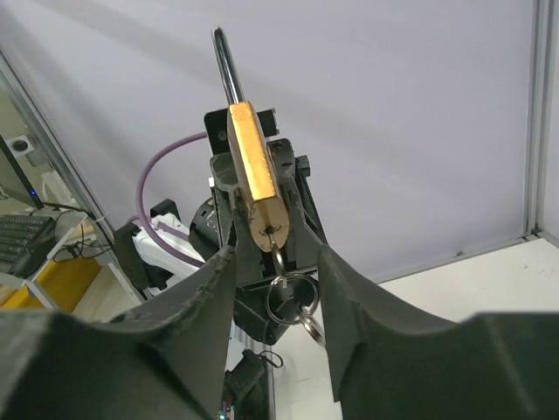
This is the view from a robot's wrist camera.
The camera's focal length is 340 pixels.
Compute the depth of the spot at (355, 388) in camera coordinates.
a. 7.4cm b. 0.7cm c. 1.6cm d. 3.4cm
a
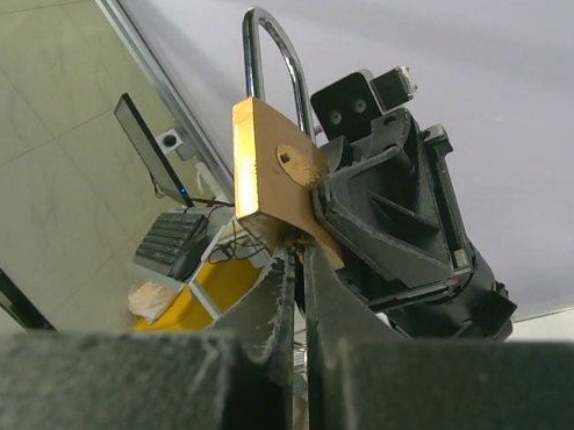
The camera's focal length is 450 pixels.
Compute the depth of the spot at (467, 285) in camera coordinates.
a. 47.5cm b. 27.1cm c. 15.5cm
b
